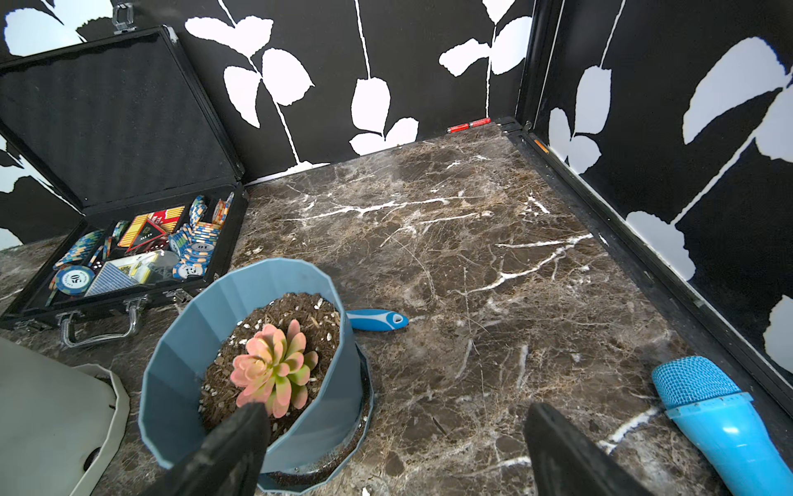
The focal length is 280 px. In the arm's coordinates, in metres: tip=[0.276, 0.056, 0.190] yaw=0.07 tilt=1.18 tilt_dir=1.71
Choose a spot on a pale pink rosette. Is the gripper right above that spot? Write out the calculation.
Pale pink rosette: at (271, 368)
Where the gripper would land: (433, 472)
Error right in the image: about -0.102 m
Error up in the image: about 0.047 m
Image right, in the arm's axes = (cos(yaw), sin(yaw)) = (cos(0.07), sin(0.07)) = (0.998, 0.070)
Image up, in the arm's axes = (-sin(yaw), cos(yaw)) = (-0.070, 0.998)
Move = error right * image right + error up * image up = -0.102 * (0.998, 0.070) + 0.047 * (-0.070, 0.998) = (-0.105, 0.040) m
New position = tip + move = (0.276, 0.056) + (-0.105, 0.040) = (0.171, 0.096) m
Length of the move = sqrt((-0.105)^2 + 0.040^2) = 0.112 m
Lined up (within 0.02 m)? 0.112 >= 0.02, so no
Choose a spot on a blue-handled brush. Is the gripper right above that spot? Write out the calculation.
Blue-handled brush: at (376, 319)
Where the gripper would land: (433, 472)
Error right in the image: about -0.050 m
Error up in the image: about 0.127 m
Image right, in the arm's axes = (cos(yaw), sin(yaw)) = (cos(0.07), sin(0.07)) = (0.998, 0.070)
Image up, in the arm's axes = (-sin(yaw), cos(yaw)) = (-0.070, 0.998)
Move = error right * image right + error up * image up = -0.050 * (0.998, 0.070) + 0.127 * (-0.070, 0.998) = (-0.059, 0.123) m
New position = tip + move = (0.276, 0.056) + (-0.059, 0.123) = (0.217, 0.179) m
Length of the move = sqrt((-0.059)^2 + 0.123^2) = 0.136 m
Lined up (within 0.02 m)? 0.136 >= 0.02, so no
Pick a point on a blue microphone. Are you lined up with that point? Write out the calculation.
Blue microphone: at (721, 420)
Where the gripper would land: (433, 472)
Error right in the image: about 0.201 m
Error up in the image: about 0.021 m
Image right, in the arm's axes = (cos(yaw), sin(yaw)) = (cos(0.07), sin(0.07)) = (0.998, 0.070)
Image up, in the arm's axes = (-sin(yaw), cos(yaw)) = (-0.070, 0.998)
Move = error right * image right + error up * image up = 0.201 * (0.998, 0.070) + 0.021 * (-0.070, 0.998) = (0.199, 0.035) m
New position = tip + move = (0.276, 0.056) + (0.199, 0.035) = (0.475, 0.091) m
Length of the move = sqrt(0.199^2 + 0.035^2) = 0.202 m
Lined up (within 0.02 m)? 0.202 >= 0.02, so no
